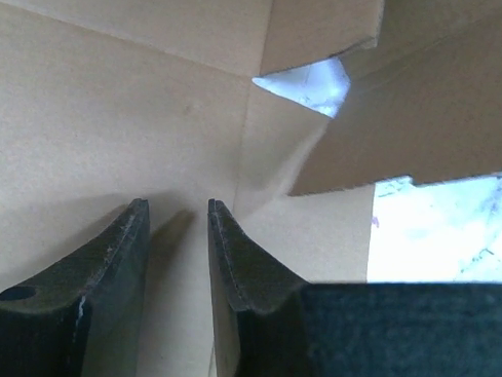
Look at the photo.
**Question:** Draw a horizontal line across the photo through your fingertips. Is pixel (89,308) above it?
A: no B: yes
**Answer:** A

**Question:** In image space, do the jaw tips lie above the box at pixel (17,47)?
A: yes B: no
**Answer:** B

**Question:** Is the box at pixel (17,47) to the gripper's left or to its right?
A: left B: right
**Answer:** A

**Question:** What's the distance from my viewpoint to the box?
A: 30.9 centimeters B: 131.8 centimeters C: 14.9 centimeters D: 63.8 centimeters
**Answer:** C

